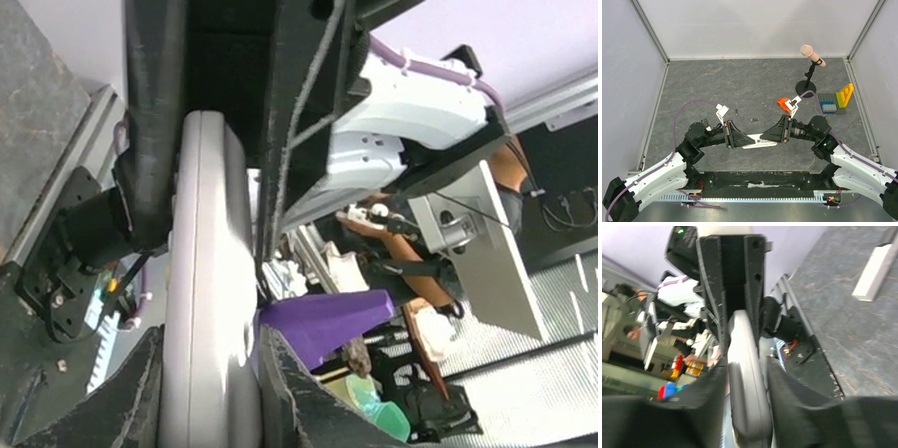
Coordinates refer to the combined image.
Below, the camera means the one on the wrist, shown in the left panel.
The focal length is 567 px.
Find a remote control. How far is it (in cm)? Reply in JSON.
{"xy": [206, 212], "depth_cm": 14.5}
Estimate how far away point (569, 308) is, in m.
4.256
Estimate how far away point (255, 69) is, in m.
0.208
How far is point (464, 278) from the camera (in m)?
1.089
